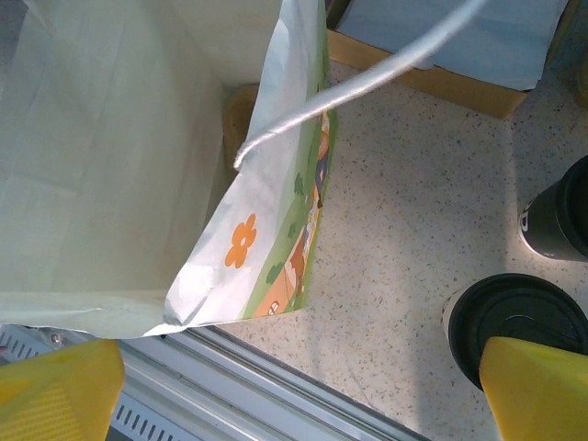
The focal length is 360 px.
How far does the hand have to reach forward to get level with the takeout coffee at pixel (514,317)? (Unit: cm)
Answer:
11.7
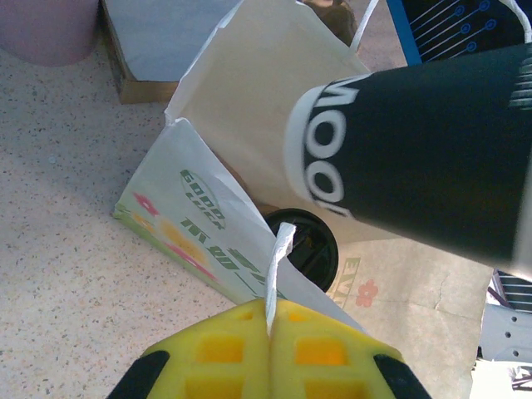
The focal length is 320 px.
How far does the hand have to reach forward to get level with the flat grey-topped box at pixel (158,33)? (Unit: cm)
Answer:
35.1
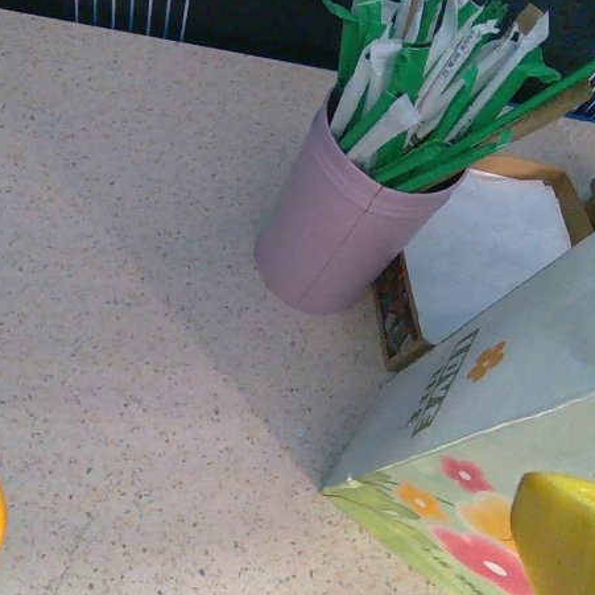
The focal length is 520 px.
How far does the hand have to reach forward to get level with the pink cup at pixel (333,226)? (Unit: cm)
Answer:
26.1
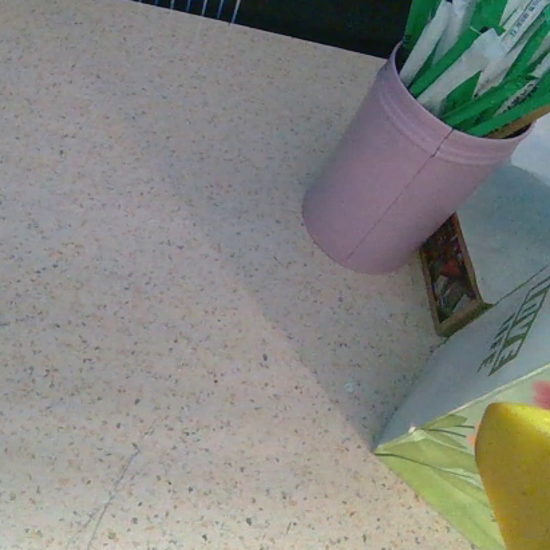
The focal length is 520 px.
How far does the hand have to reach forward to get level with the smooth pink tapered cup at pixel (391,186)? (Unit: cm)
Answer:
26.9
